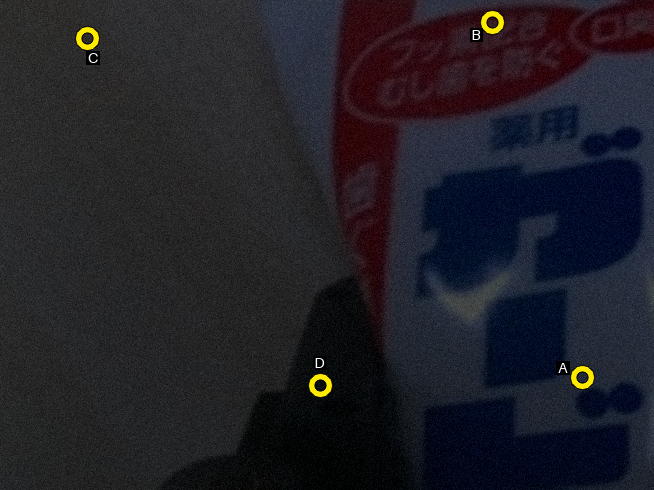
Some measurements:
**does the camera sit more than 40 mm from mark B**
yep

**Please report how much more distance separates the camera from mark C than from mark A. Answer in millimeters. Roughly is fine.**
48 mm

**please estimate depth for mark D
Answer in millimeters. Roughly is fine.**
80 mm

